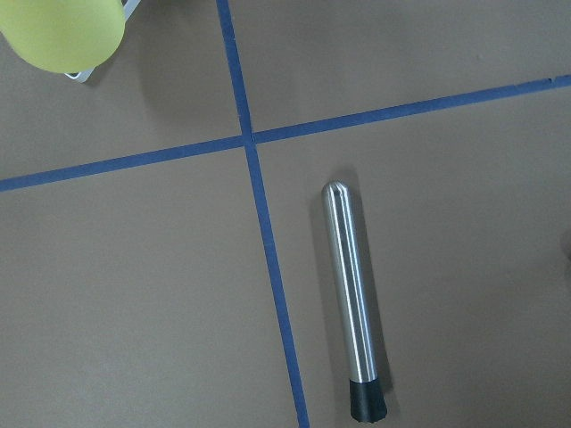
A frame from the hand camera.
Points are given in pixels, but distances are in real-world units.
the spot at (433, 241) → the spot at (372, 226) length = 2.2 inches
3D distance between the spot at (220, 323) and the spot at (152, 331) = 2.4 inches
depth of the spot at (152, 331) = 14.5 inches
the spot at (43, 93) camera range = 13.7 inches
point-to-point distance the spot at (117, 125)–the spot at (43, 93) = 2.6 inches
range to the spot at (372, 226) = 14.3 inches
